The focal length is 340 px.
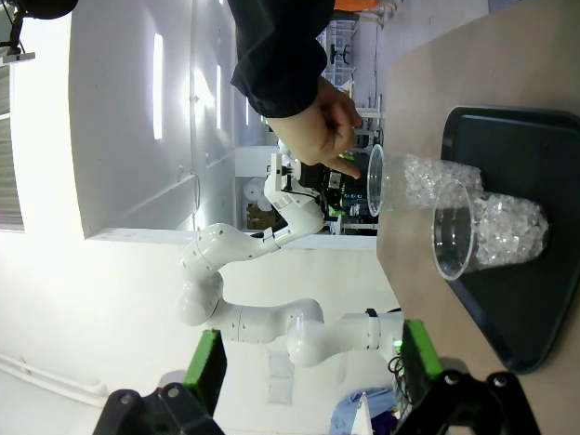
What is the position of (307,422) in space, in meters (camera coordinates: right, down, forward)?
(0.145, 1.701, 2.390)

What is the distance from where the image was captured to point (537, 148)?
27.0cm

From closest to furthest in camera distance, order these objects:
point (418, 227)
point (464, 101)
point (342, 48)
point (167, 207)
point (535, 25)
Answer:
1. point (535, 25)
2. point (464, 101)
3. point (418, 227)
4. point (167, 207)
5. point (342, 48)

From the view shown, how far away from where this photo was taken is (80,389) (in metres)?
2.231

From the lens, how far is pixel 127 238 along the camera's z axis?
197.0 centimetres

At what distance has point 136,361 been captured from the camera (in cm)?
210.7

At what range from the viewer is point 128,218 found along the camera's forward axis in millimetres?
2551

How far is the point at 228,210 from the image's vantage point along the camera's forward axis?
243.33 inches

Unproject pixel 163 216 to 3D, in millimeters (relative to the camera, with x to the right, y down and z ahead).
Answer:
(-1318, -21, 3274)

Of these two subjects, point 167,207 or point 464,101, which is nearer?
point 464,101

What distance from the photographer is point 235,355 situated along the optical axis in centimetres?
222.0

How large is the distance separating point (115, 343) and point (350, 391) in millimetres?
1813

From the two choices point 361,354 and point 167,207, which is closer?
point 361,354

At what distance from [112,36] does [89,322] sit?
2168mm

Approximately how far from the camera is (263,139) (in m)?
6.873

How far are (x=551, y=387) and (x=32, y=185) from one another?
8.431 feet

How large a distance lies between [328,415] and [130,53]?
3455mm
